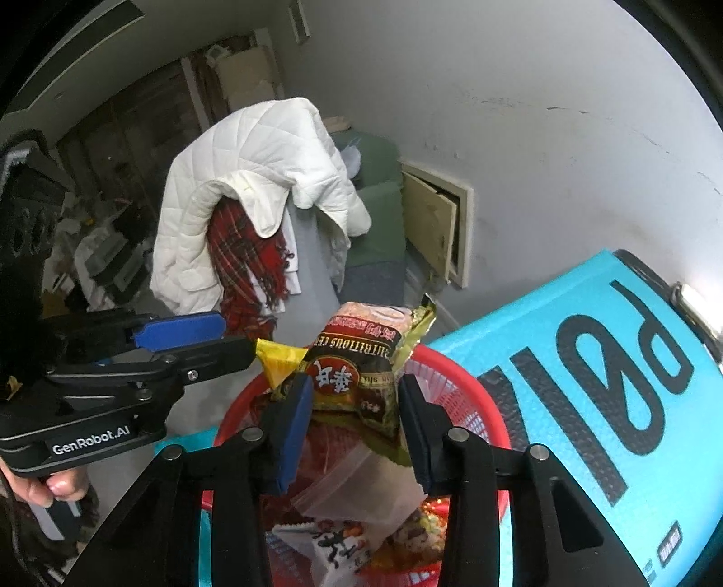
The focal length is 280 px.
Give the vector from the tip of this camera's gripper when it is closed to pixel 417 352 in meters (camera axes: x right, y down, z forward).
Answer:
(0.038, -0.009, 0.044)

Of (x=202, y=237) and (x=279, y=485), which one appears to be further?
(x=202, y=237)

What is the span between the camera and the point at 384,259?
105.1cm

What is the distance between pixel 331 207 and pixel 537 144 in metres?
0.44

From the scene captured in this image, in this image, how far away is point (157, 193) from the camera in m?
2.54

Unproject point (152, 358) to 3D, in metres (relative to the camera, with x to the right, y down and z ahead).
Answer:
(-0.087, 0.021, 0.095)

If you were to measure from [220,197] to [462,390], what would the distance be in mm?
567

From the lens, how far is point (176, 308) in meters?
0.71

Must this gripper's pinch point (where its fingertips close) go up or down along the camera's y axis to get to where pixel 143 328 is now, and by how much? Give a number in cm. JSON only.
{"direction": "up", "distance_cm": 2.5}

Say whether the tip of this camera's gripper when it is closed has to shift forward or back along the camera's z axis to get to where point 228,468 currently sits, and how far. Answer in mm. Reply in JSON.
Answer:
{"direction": "back", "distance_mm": 69}

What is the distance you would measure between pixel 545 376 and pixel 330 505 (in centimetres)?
19.9

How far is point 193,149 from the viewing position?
1.678 feet

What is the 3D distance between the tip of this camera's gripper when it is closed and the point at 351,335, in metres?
0.02

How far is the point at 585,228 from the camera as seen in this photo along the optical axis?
1.228 ft

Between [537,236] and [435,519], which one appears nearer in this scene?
[435,519]

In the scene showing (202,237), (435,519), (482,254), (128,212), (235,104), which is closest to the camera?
(435,519)

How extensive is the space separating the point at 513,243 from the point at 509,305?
456 mm

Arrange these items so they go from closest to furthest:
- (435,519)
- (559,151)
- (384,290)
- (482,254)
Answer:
1. (435,519)
2. (559,151)
3. (482,254)
4. (384,290)

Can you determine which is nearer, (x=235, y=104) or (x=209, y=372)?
(x=209, y=372)

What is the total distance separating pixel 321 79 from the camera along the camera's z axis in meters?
1.23

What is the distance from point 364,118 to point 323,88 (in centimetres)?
57.6

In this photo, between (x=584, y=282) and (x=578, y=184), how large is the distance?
0.26 meters

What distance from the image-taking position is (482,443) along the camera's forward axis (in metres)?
0.07

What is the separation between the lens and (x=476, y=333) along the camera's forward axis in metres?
0.23

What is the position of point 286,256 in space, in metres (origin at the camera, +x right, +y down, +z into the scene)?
(-0.144, -0.109, 0.563)

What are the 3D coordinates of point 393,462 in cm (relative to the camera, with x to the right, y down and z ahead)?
(1.7, 7.0, 11.2)

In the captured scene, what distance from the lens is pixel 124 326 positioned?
11.7 centimetres
